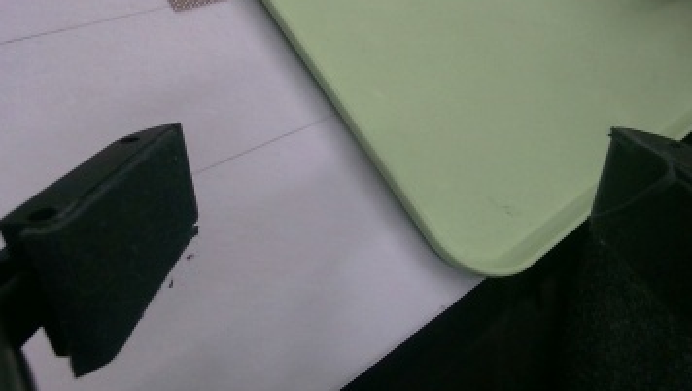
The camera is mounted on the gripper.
camera-to-white table at (275, 269) distance = 18 centimeters
the spot at (212, 236) depth (from camera) = 18 centimeters
the spot at (28, 67) observed depth = 19 centimeters
camera range to the spot at (605, 76) = 27 centimeters
the spot at (327, 144) depth (from camera) = 21 centimeters
the spot at (395, 144) observed depth = 21 centimeters
